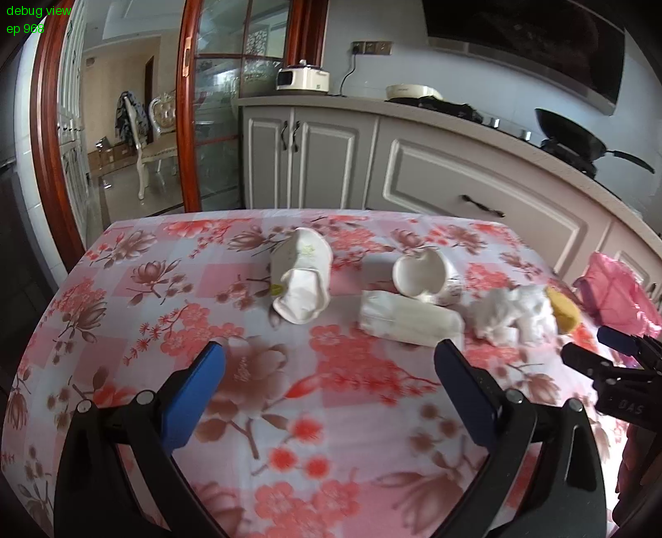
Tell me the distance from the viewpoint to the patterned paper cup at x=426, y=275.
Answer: 9 inches
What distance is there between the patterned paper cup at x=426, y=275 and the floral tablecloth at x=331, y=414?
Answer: 6 inches
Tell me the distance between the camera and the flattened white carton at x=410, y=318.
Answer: 8 inches
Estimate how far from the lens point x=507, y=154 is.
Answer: 18 inches
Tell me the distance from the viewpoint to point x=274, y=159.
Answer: 41 inches
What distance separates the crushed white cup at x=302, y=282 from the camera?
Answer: 8 inches
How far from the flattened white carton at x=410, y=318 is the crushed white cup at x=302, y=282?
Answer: 4 inches
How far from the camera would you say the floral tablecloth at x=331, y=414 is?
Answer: 6 inches
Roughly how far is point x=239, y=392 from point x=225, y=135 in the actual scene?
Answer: 58 inches
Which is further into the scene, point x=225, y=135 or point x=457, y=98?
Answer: point x=225, y=135
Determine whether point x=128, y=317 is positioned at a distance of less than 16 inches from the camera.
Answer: yes
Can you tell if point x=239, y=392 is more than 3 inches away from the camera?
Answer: yes
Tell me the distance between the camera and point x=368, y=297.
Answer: 8 inches
